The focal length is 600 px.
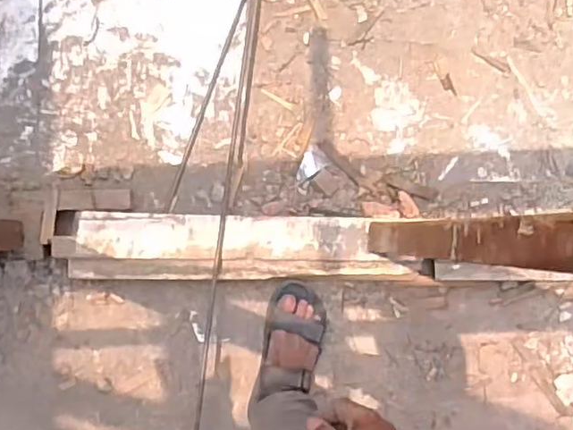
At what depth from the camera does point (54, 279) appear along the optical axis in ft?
3.54

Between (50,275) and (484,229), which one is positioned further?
(50,275)

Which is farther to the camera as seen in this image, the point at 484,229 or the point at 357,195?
the point at 357,195

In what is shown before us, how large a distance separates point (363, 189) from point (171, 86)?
406 millimetres

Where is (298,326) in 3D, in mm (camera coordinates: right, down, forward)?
(21, 200, 1085)

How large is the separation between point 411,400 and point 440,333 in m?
0.14

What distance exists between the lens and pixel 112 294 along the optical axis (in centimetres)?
109.2

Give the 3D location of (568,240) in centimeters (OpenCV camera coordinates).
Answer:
(23.6, 2.2, 49.5)

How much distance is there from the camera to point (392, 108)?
1162 millimetres

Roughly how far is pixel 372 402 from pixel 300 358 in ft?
0.62

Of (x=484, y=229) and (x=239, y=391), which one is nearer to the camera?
(x=484, y=229)

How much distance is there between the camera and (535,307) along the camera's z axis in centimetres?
118.8

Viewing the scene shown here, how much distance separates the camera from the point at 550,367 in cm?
119.8

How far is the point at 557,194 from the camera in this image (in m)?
1.19

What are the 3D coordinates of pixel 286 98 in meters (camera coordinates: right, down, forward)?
(0.000, -0.219, 1.136)

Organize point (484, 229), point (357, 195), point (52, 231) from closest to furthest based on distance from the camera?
1. point (484, 229)
2. point (52, 231)
3. point (357, 195)

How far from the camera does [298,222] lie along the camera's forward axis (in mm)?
1082

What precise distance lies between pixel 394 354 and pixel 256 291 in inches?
11.67

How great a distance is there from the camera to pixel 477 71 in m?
1.18

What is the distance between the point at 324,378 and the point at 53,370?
1.590ft

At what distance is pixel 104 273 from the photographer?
1.04m

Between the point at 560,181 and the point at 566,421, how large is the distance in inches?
18.89

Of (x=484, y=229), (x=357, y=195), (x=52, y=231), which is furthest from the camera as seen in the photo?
(x=357, y=195)
